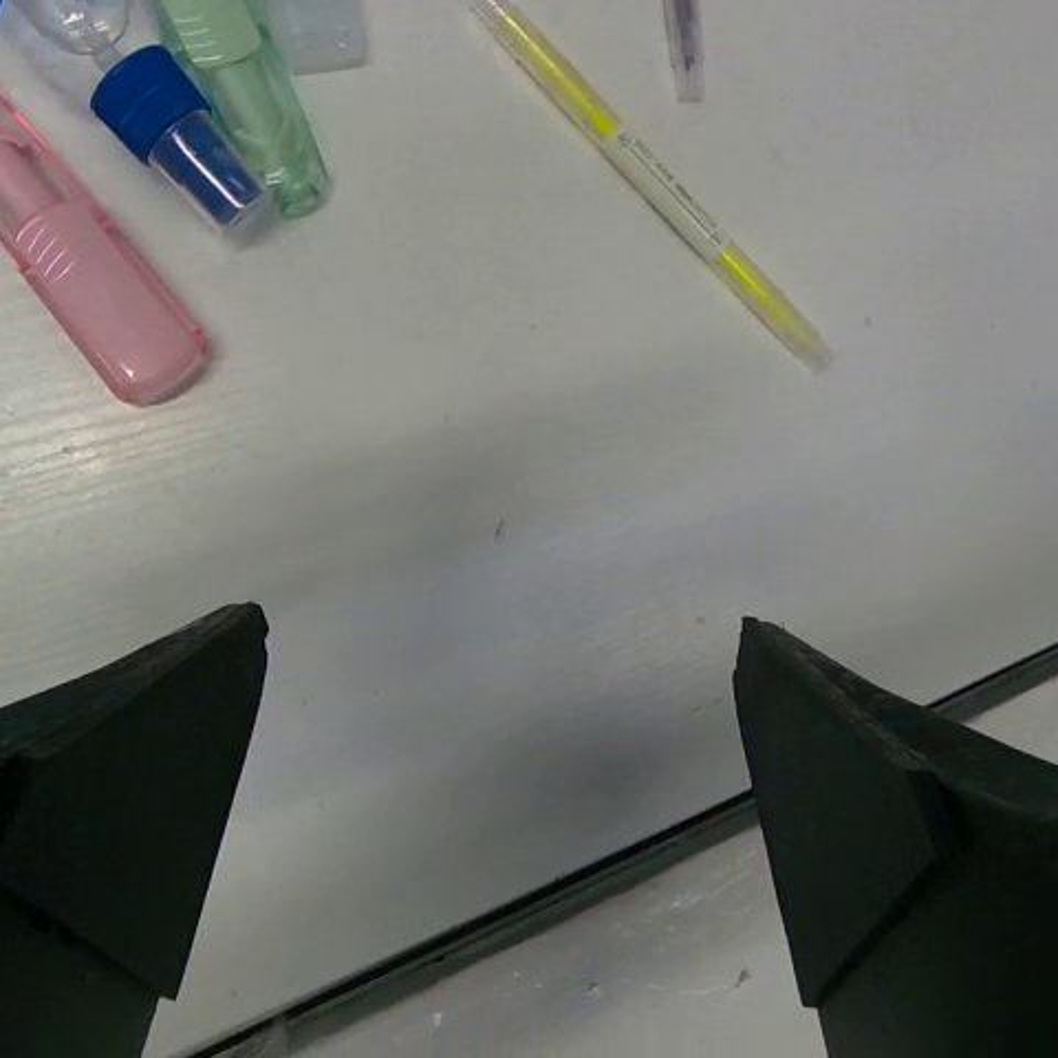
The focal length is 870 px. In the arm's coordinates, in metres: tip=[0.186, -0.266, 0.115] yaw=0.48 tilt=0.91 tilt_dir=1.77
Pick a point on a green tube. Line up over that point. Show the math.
Green tube: pixel (239, 89)
Where the gripper would land: (386, 587)
Gap right in the image ≈ -0.041 m
Gap up in the image ≈ 0.127 m
Image right, in the arm's axes = (cos(yaw), sin(yaw)) = (cos(0.48), sin(0.48)) = (0.887, 0.462)
Image up, in the arm's axes = (-sin(yaw), cos(yaw)) = (-0.462, 0.887)
Move = gap right × image right + gap up × image up = -0.041 × (0.887, 0.462) + 0.127 × (-0.462, 0.887) = (-0.095, 0.094) m
Goal = tip + move = (0.186, -0.266) + (-0.095, 0.094) = (0.091, -0.172) m
Length of the move = √((-0.095)² + 0.094²) = 0.134 m
Lined up before the move (within 0.02 m)? 0.134 ≥ 0.02, so no
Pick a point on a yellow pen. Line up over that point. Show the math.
Yellow pen: pixel (651, 177)
Where the gripper would land: (386, 587)
Gap right in the image ≈ 0.078 m
Gap up in the image ≈ 0.123 m
Image right, in the arm's axes = (cos(yaw), sin(yaw)) = (cos(0.48), sin(0.48)) = (0.887, 0.462)
Image up, in the arm's axes = (-sin(yaw), cos(yaw)) = (-0.462, 0.887)
Move = gap right × image right + gap up × image up = 0.078 × (0.887, 0.462) + 0.123 × (-0.462, 0.887) = (0.012, 0.145) m
Goal = tip + move = (0.186, -0.266) + (0.012, 0.145) = (0.198, -0.121) m
Length of the move = √(0.012² + 0.145²) = 0.145 m
Lined up before the move (within 0.02 m)? 0.145 ≥ 0.02, so no
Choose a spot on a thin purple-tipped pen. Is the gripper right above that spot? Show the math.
Thin purple-tipped pen: pixel (682, 40)
Where the gripper would land: (386, 587)
Gap right in the image ≈ 0.087 m
Gap up in the image ≈ 0.165 m
Image right, in the arm's axes = (cos(yaw), sin(yaw)) = (cos(0.48), sin(0.48)) = (0.887, 0.462)
Image up, in the arm's axes = (-sin(yaw), cos(yaw)) = (-0.462, 0.887)
Move = gap right × image right + gap up × image up = 0.087 × (0.887, 0.462) + 0.165 × (-0.462, 0.887) = (0.001, 0.187) m
Goal = tip + move = (0.186, -0.266) + (0.001, 0.187) = (0.187, -0.079) m
Length of the move = √(0.001² + 0.187²) = 0.187 m
Lined up (within 0.02 m)? 0.187 ≥ 0.02, so no
